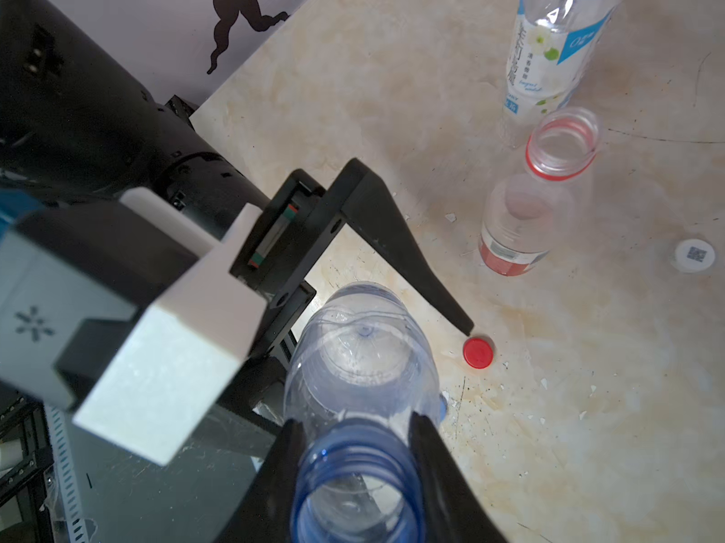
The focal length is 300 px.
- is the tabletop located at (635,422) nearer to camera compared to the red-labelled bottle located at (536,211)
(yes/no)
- no
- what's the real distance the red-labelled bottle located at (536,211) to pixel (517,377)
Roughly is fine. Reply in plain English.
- They're about 21 centimetres apart.
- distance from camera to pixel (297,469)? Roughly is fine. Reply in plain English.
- That's 8 centimetres.
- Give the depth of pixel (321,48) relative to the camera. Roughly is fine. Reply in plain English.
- About 48 centimetres from the camera.
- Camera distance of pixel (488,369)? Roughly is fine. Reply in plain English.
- Its depth is about 35 centimetres.
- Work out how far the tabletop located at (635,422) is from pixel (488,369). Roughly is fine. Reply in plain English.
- About 13 centimetres apart.
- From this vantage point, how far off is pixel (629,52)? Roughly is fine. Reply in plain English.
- Estimated at 35 centimetres.
